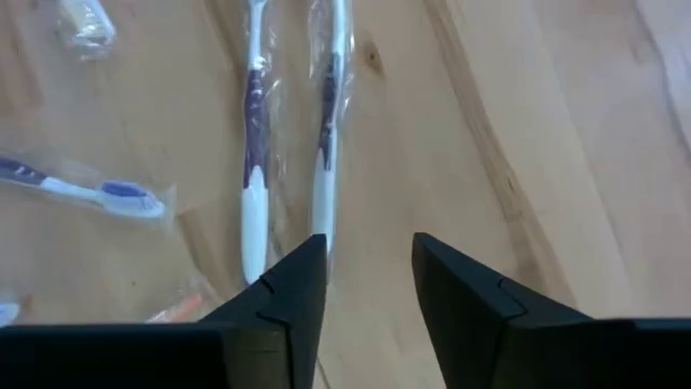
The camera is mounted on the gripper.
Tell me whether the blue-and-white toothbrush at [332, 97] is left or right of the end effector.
Left
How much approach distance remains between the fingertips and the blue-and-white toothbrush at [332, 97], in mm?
94 mm
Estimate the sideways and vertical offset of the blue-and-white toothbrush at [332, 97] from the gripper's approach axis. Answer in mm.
17 mm left, then 37 mm up
